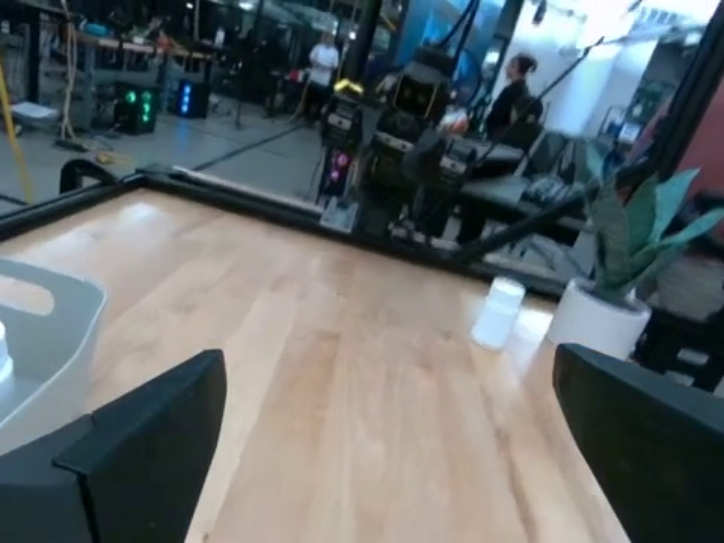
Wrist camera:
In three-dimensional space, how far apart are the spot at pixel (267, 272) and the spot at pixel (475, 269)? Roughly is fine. 355mm
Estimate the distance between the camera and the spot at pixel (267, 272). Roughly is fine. 594mm
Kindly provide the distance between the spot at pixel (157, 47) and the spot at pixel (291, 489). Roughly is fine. 5182mm
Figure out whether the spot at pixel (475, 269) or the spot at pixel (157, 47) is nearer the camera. the spot at pixel (475, 269)
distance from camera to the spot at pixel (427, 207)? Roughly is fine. 1301mm
